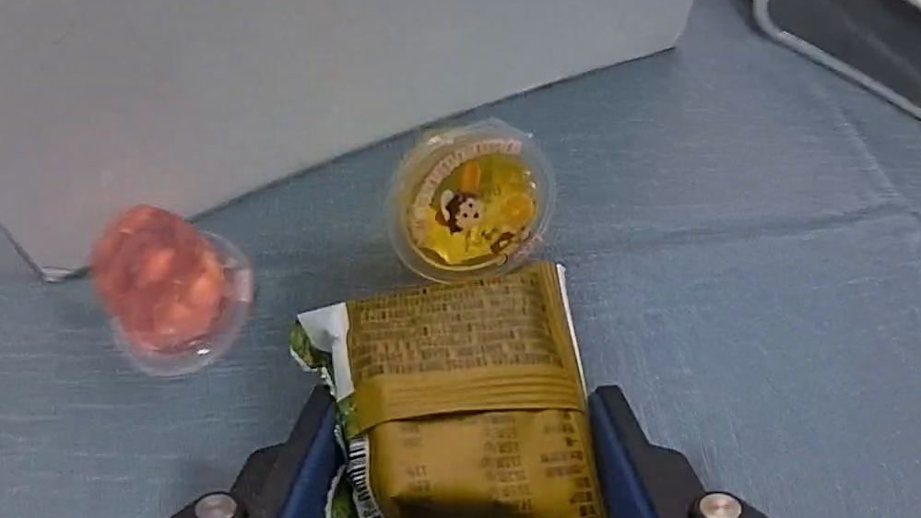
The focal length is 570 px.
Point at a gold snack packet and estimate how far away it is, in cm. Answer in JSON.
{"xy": [461, 394], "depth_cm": 10.4}
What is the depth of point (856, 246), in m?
0.187
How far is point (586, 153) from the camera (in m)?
0.200
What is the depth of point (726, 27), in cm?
27.2
